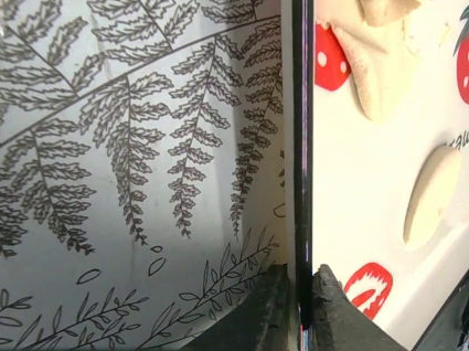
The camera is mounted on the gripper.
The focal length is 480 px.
[request] Would the hand remain short of the dough @ (x=433, y=193) following a 9 centimeters forward move along its axis? True or false?
[reply] False.
[request] Left or right of the gripper: the dough @ (x=433, y=193)?
[reply] right
